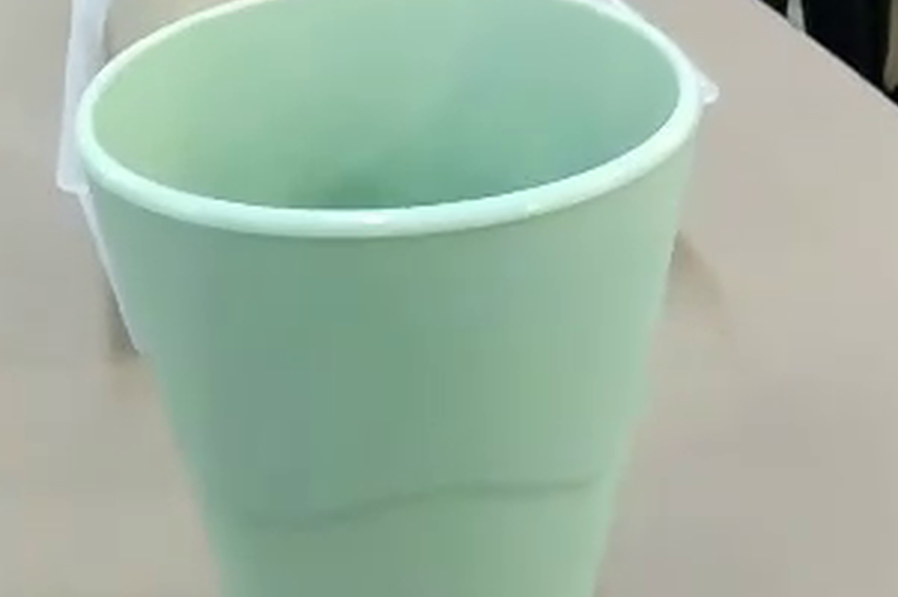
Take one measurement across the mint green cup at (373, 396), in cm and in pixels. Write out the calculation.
True size ≈ 7.2 cm
Edges: (141, 350), (626, 448)
Size in the image = sqrt((626 - 141)^2 + (448 - 350)^2) = 495 px
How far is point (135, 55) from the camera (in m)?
0.154
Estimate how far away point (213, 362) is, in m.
0.136
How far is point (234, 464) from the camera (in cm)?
15.0
